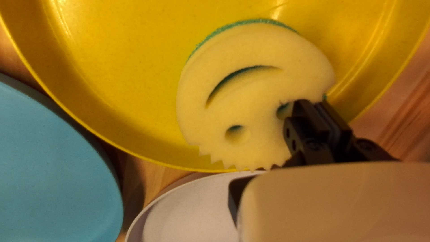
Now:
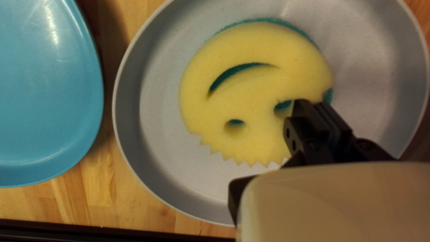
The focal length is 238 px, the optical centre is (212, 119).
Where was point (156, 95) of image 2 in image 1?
[160, 218]
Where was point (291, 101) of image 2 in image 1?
moved
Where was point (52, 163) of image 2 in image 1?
out of view
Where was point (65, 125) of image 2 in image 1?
[76, 231]
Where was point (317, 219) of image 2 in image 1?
on the gripper
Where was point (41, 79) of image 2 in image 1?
[66, 202]
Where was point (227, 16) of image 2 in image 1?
[225, 180]
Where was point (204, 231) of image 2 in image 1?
out of view
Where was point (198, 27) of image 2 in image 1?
[203, 184]
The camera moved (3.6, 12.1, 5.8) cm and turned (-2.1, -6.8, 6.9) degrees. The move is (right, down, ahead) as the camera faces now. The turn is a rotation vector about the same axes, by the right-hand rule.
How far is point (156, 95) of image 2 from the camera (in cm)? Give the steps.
Same point in image 1: (160, 218)
Lens distortion: small
With the camera's turn undone = (160, 218) rotated by (2.1, 6.8, -6.9) degrees = (201, 210)
Shift in y = 210 − 95 = 115 px
Pixels from centre = 210 − 119 = 91 px
Depth = (focal length × move down − pixels from centre × move ahead) ÷ shift = (238 × 12.1 − 91 × 5.8) ÷ 115 = (2879.8 − 527.8) ÷ 115 = 2352 ÷ 115 = 20.5 cm
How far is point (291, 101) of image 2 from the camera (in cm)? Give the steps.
Same point in image 1: it moved, so can't triangulate
Depth ≈ 15.6 cm
